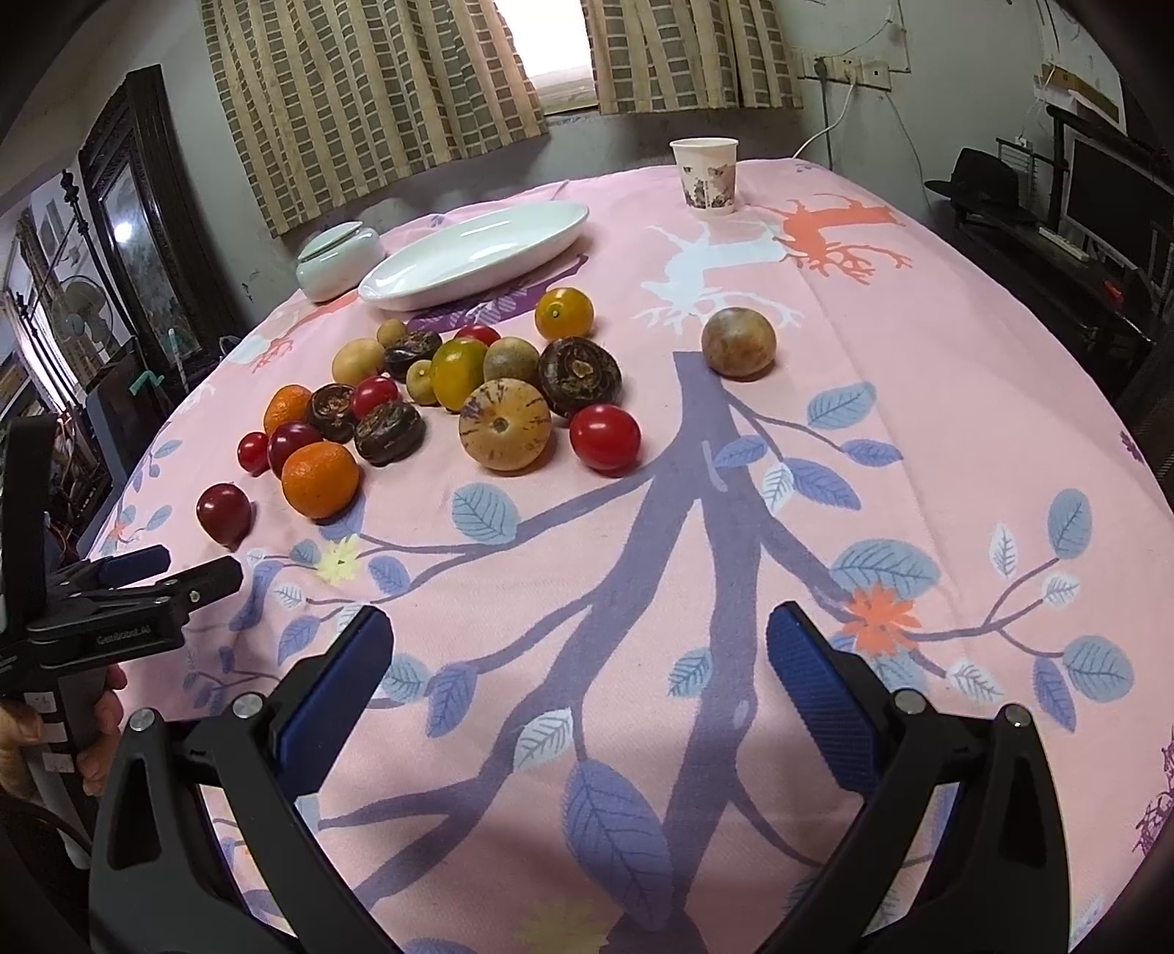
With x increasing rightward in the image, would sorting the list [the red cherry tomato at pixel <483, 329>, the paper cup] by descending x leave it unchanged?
no

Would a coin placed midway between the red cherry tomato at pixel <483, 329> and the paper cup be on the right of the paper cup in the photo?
no

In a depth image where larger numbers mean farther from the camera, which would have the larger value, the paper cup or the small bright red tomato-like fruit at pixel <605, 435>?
the paper cup

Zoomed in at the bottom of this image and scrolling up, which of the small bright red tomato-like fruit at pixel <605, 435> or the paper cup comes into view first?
the small bright red tomato-like fruit

